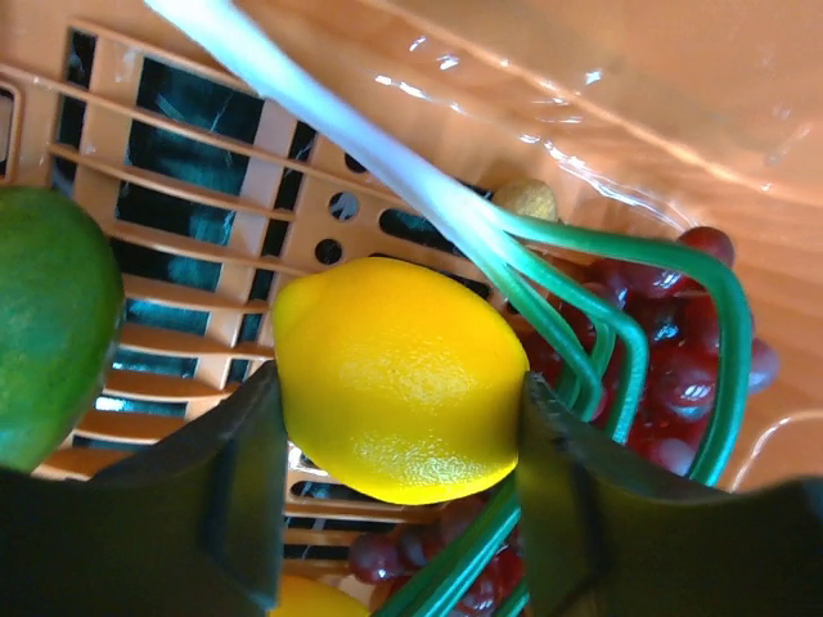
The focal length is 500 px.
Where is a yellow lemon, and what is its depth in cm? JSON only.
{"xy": [400, 378], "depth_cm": 11.9}
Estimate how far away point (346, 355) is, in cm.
12.1
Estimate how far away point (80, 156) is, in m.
0.132
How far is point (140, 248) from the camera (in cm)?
15.1
